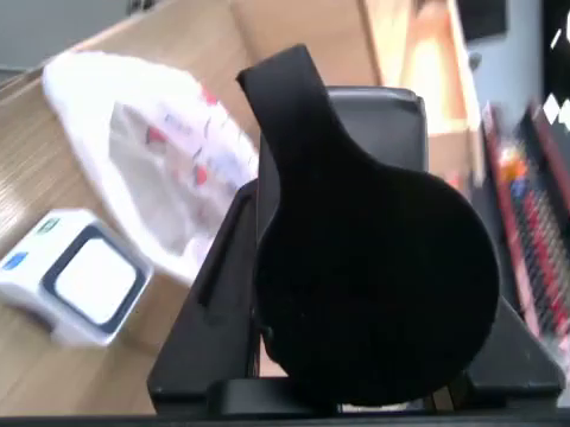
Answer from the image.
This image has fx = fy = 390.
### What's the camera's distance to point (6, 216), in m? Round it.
about 0.33 metres

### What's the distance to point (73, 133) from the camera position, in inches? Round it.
about 15 inches

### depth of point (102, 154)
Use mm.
about 411 millimetres

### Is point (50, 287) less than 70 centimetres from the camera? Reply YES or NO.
YES

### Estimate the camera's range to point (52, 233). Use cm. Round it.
about 34 centimetres

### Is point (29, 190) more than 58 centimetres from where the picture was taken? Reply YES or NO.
NO

